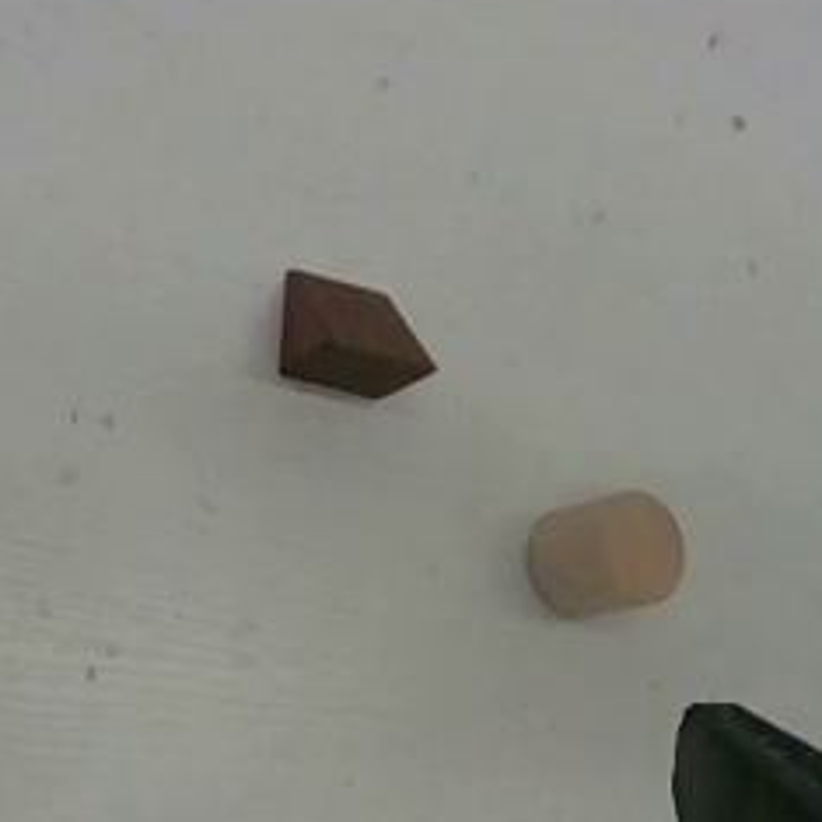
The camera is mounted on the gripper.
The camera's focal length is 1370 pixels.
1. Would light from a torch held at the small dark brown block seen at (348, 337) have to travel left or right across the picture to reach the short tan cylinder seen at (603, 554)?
Right.
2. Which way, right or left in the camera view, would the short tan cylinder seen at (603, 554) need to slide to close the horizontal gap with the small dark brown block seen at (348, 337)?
Left.
